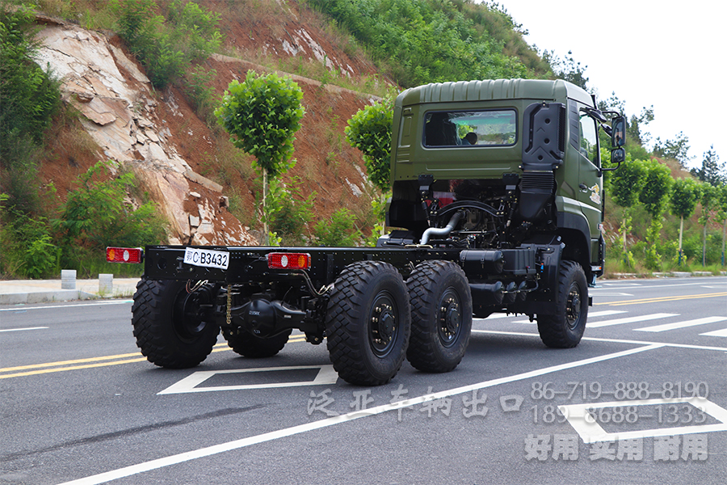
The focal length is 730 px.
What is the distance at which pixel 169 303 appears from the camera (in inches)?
265

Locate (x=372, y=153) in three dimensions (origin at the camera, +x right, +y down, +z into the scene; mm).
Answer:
(255, -2447, 20078)

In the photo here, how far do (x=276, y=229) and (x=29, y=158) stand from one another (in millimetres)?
7706

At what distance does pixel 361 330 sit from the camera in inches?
231

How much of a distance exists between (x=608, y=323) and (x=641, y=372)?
513cm

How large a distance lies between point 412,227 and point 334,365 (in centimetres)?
390

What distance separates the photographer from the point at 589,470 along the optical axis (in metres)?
4.18

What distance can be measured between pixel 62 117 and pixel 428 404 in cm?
1842

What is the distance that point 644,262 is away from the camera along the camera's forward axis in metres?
38.1

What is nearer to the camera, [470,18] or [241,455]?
[241,455]

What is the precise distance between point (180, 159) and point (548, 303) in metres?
17.1

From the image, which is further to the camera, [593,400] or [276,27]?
[276,27]

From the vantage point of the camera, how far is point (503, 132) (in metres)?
8.84

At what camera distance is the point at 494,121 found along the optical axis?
8.91m

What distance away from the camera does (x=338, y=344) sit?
5887 mm

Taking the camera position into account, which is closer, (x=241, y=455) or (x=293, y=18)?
(x=241, y=455)

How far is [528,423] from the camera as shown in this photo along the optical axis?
514cm

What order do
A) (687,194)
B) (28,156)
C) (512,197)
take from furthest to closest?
(687,194)
(28,156)
(512,197)

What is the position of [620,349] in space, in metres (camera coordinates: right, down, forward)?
(3.21, 1.33, 9.12)

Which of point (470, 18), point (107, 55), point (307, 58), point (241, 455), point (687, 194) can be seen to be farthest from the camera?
point (470, 18)

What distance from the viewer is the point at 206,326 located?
702 centimetres

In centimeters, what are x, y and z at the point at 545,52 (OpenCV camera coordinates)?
(1580, -1643, 6353)

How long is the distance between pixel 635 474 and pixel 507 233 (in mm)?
4864
